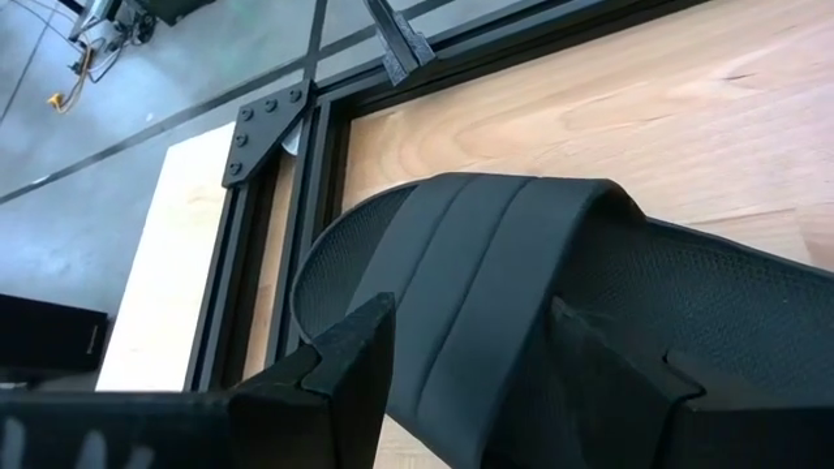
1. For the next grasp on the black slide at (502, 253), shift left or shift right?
Looks like right.
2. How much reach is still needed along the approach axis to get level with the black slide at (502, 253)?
1.2 centimetres from the fingertips.
